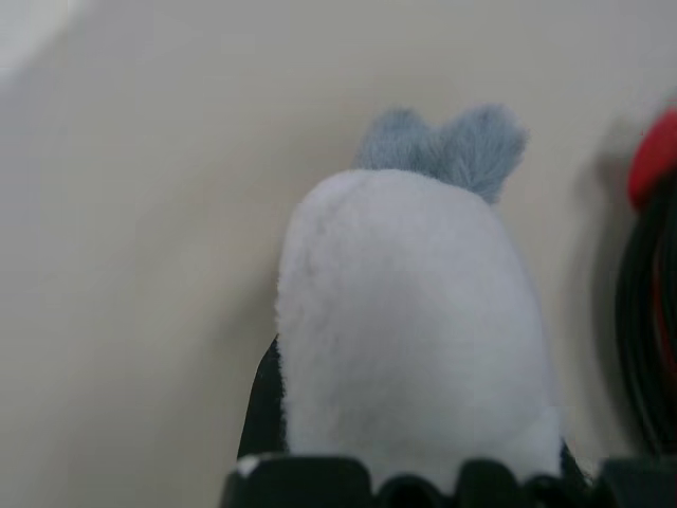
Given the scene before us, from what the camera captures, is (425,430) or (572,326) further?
(572,326)

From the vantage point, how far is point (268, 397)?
0.08 metres

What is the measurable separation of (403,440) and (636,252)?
9.3cm

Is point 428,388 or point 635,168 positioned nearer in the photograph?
point 428,388

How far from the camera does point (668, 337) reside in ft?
0.36

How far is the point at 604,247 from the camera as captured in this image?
12.9 centimetres

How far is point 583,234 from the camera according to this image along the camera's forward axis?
13.1 centimetres

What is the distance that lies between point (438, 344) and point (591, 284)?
0.07 meters

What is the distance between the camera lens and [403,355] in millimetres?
80

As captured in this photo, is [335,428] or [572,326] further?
[572,326]

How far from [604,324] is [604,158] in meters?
0.06

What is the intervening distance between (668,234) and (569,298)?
3.1 centimetres

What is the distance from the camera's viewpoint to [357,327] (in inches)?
3.12

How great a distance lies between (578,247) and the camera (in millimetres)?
130

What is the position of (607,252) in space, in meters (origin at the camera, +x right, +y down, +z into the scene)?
(0.084, -0.001, 0.129)

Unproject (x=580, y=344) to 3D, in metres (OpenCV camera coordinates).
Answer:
(0.071, 0.026, 0.122)

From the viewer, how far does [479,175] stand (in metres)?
0.10

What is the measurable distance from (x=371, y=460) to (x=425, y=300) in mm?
31

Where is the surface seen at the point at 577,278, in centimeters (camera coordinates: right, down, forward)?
(7.4, 0.7, 12.7)

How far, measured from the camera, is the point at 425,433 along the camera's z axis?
77mm

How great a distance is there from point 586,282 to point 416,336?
0.255 ft
